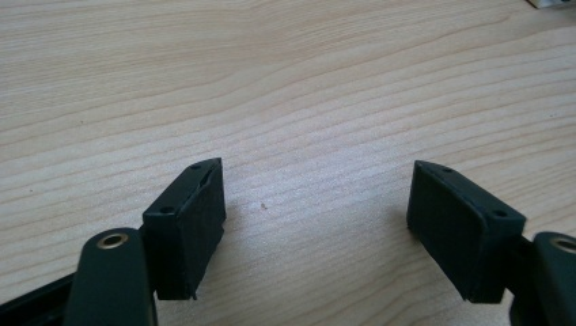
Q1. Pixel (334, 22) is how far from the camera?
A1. ~6.4 inches.

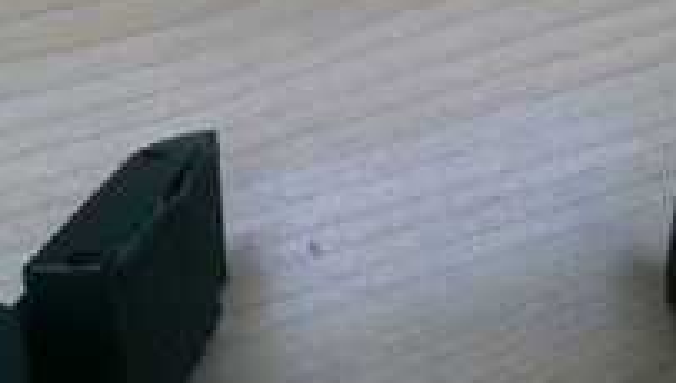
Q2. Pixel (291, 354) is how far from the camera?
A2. ~4.1 inches.

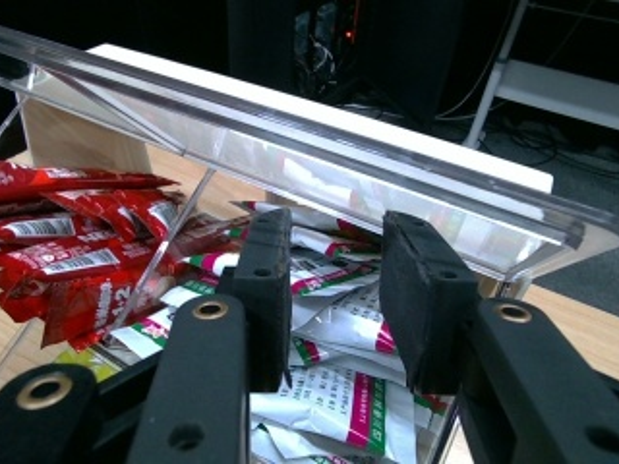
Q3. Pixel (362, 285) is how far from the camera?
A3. ~6.4 inches.

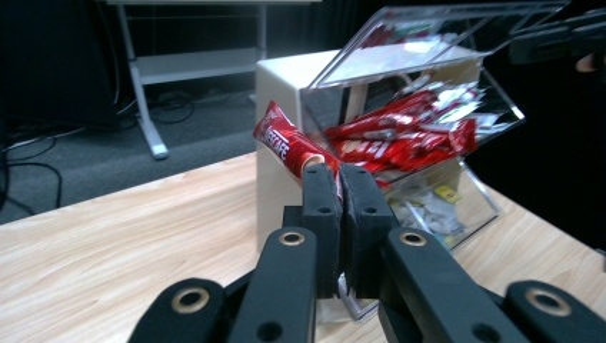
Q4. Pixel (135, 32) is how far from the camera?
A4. ~66.3 inches.

